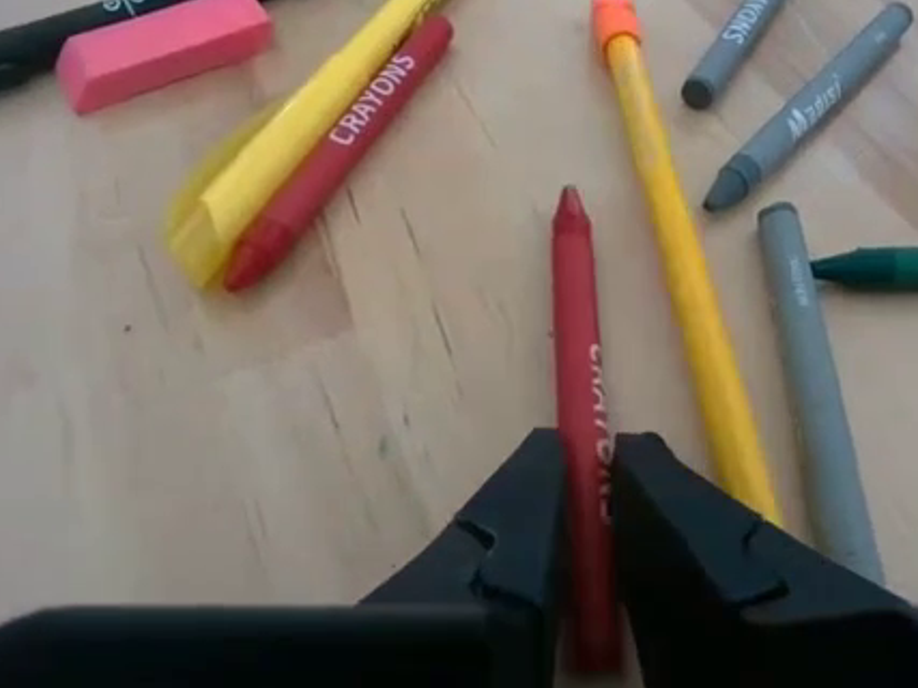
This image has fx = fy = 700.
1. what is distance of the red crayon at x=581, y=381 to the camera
Maybe 11.4 cm.
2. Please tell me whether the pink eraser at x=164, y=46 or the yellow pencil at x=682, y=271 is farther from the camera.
The pink eraser is further.
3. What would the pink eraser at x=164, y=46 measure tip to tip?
Roughly 4.9 cm at its longest.
